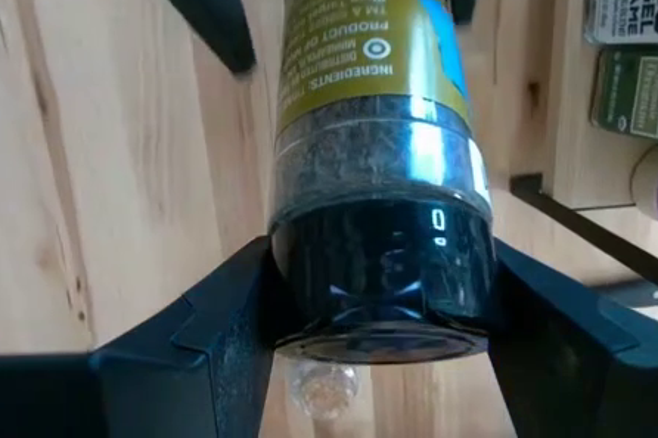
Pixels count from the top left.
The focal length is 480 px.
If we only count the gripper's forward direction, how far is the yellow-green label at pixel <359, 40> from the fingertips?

That'd be 5 millimeters.

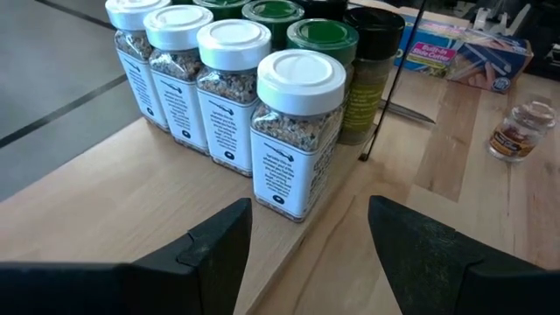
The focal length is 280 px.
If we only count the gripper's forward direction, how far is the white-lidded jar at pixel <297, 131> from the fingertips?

That'd be 51 millimeters.

